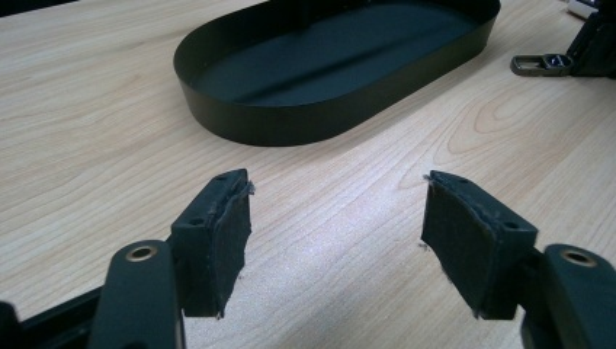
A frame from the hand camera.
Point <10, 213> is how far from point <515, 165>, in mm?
284 mm
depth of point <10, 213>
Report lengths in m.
0.170 m
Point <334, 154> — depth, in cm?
19.5 cm
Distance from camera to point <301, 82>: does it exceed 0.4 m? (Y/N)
N
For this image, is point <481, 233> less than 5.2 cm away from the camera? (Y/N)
N
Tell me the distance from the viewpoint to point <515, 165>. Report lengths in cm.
18.4 cm
